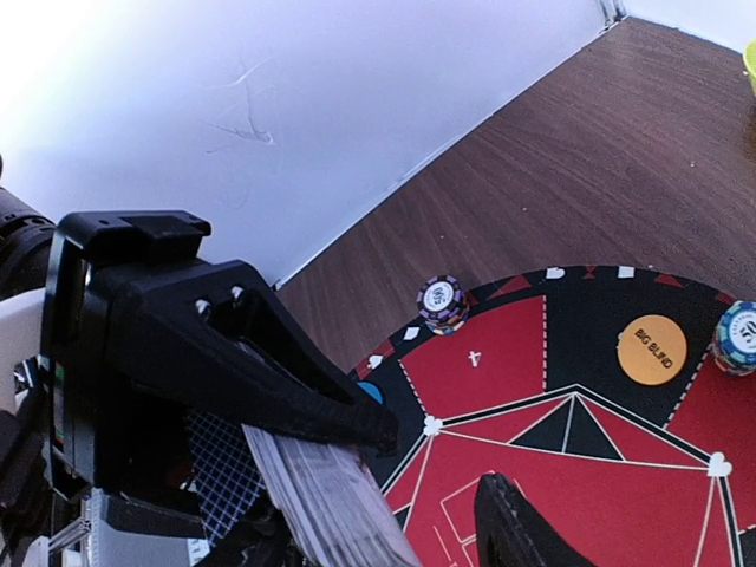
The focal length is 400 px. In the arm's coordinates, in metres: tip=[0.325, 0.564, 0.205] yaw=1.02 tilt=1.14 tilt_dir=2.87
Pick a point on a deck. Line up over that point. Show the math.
Deck: pixel (320, 501)
Spot straight below the gripper: (389, 495)
Offset right in the picture ≈ -0.004 m
Offset up in the picture ≈ -0.003 m
Picture right, in the arm's axes = (cos(yaw), sin(yaw)) = (cos(1.02), sin(1.02)) = (0.523, 0.852)
Picture up, in the arm's axes = (-sin(yaw), cos(yaw)) = (-0.852, 0.523)
Move = offset right × picture right + offset up × picture up = -0.004 × (0.523, 0.852) + (-0.003) × (-0.852, 0.523) = (0.000, -0.005) m
Target = tip + move = (0.325, 0.564) + (0.000, -0.005) = (0.325, 0.559) m
Length of the move = √(0.000² + (-0.005)²) = 0.005 m
Lined up already (within 0.02 m)? 0.005 < 0.02, so yes
